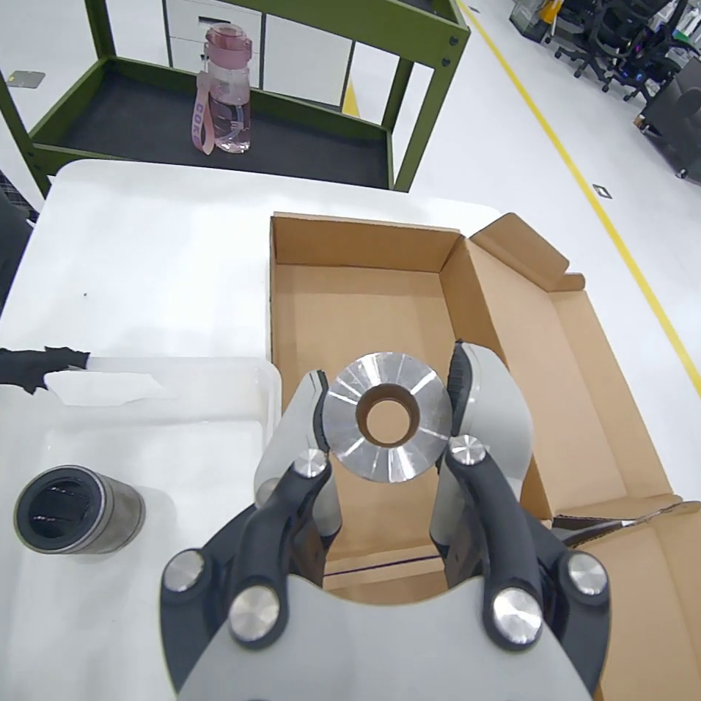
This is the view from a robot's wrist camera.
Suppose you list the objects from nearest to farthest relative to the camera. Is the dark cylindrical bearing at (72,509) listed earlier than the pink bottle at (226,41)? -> Yes.
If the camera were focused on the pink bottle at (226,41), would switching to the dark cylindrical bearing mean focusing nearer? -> Yes.
